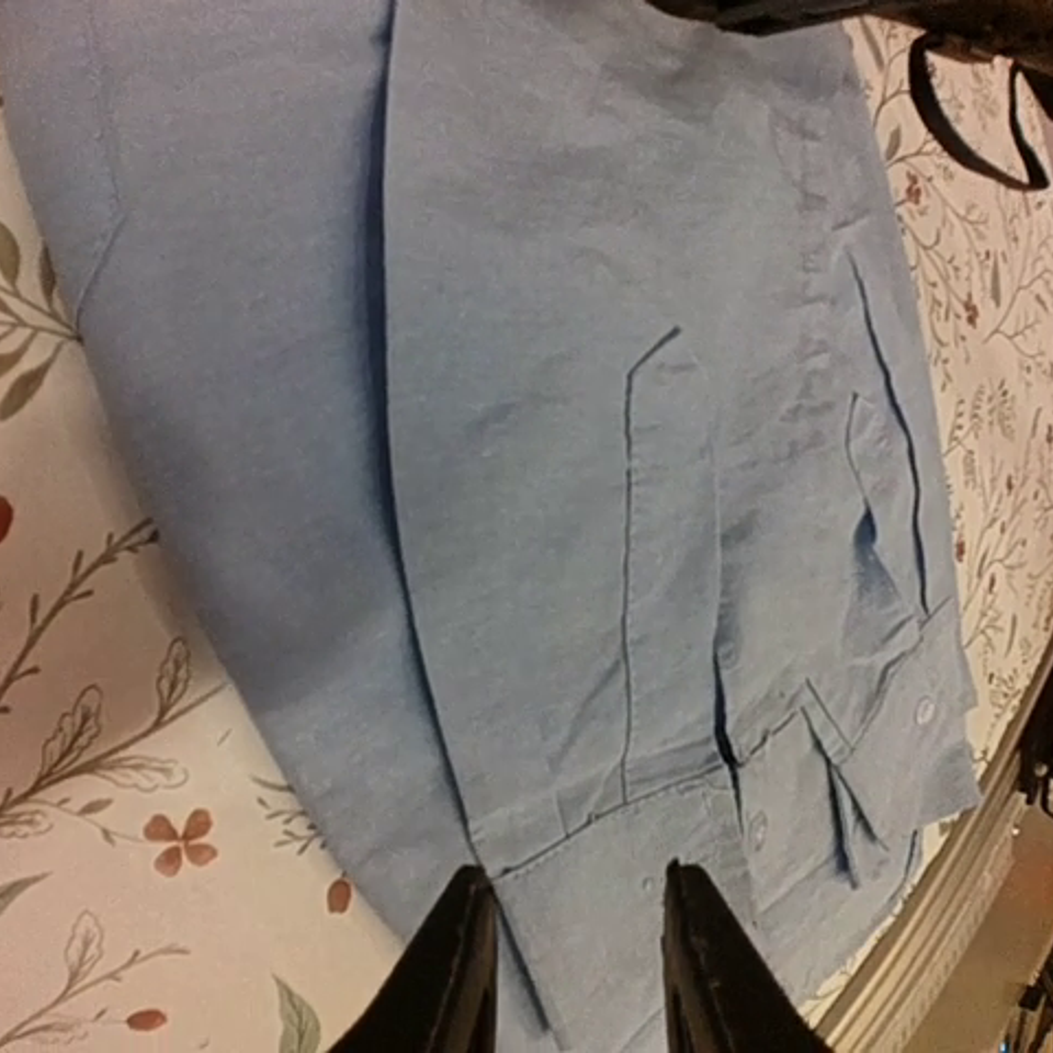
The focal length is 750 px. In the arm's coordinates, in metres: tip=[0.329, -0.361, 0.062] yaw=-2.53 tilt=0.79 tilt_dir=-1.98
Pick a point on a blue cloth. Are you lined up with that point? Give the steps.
Blue cloth: pixel (501, 316)
Spot straight below the gripper: (396, 772)
Offset right in the picture ≈ 0.023 m
Offset up in the picture ≈ 0.088 m
Picture right, in the arm's axes = (cos(yaw), sin(yaw)) = (cos(-2.53), sin(-2.53)) = (-0.819, -0.574)
Picture up, in the arm's axes = (-sin(yaw), cos(yaw)) = (0.574, -0.819)
Move = offset right × picture right + offset up × picture up = 0.023 × (-0.819, -0.574) + 0.088 × (0.574, -0.819) = (0.032, -0.085) m
New position = tip + move = (0.329, -0.361) + (0.032, -0.085) = (0.361, -0.446) m
Length of the move = √(0.032² + (-0.085)²) = 0.091 m
Lined up (within 0.02 m)? 0.091 ≥ 0.02, so no
